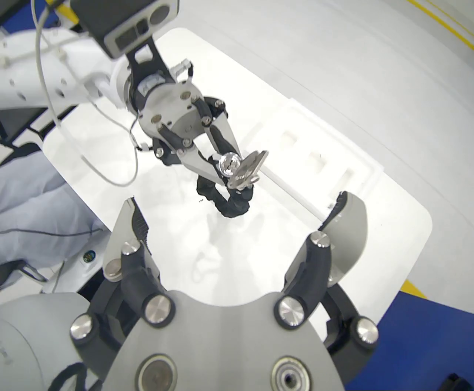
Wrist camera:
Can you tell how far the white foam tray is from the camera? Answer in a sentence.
The distance from the camera to the white foam tray is 44.7 cm.

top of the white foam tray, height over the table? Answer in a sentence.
Measured up from the table, the highest point of the white foam tray is at 3.8 cm.

